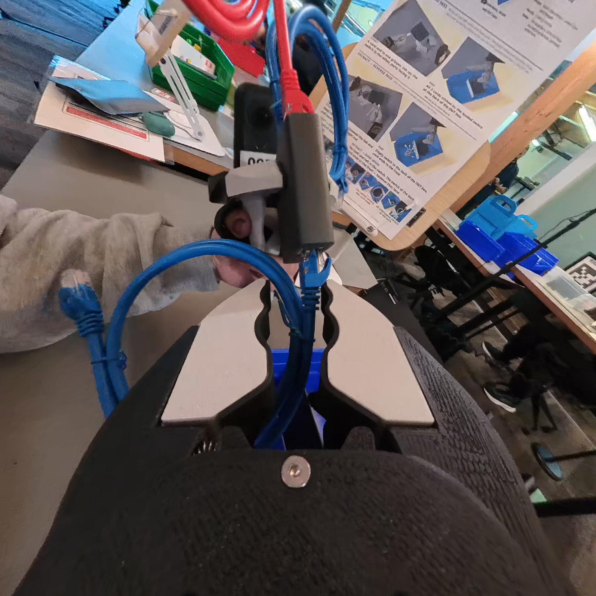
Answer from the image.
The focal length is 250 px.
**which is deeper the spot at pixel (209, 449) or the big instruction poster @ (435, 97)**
the big instruction poster @ (435, 97)

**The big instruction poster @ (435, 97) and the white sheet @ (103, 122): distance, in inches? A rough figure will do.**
about 23 in

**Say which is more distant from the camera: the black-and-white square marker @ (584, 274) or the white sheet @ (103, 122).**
the black-and-white square marker

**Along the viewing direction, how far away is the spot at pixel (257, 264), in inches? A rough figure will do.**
about 5 in

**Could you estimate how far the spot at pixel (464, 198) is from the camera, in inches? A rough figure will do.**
about 98 in

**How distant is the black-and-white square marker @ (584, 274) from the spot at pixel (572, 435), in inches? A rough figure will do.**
about 67 in

